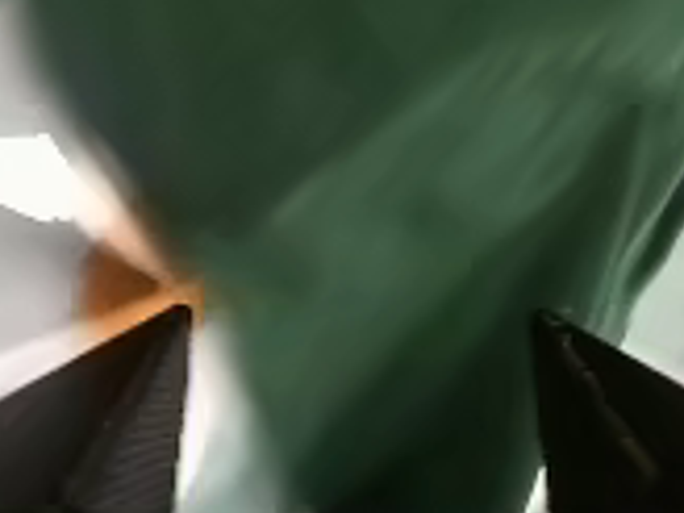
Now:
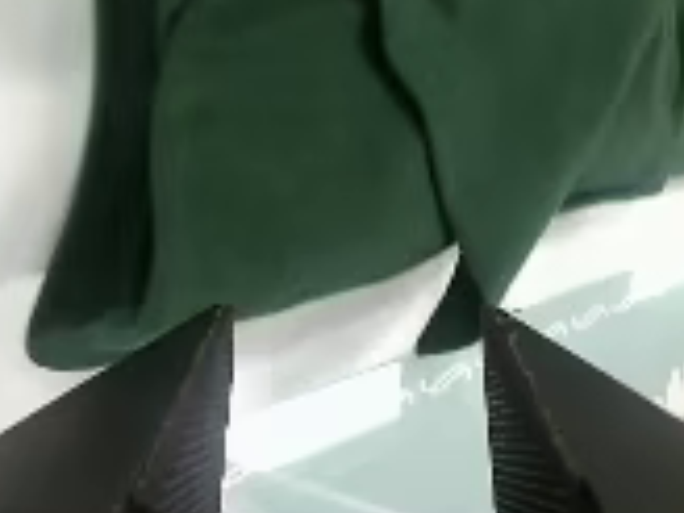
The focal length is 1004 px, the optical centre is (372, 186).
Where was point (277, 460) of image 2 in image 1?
out of view
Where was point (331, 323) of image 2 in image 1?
out of view
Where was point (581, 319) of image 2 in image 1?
out of view
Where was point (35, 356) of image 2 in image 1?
out of view
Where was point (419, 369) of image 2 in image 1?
out of view
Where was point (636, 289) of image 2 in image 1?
out of view
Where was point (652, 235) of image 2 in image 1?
out of view
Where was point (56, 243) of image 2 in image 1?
out of view
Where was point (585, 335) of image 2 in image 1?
out of view
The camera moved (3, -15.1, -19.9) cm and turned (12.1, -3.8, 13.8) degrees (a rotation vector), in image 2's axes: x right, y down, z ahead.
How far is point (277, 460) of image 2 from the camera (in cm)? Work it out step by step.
Same point in image 1: out of view, so can't triangulate
Depth ≈ 34.5 cm
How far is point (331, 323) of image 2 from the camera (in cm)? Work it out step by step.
Same point in image 1: out of view, so can't triangulate
Depth ≈ 34.8 cm
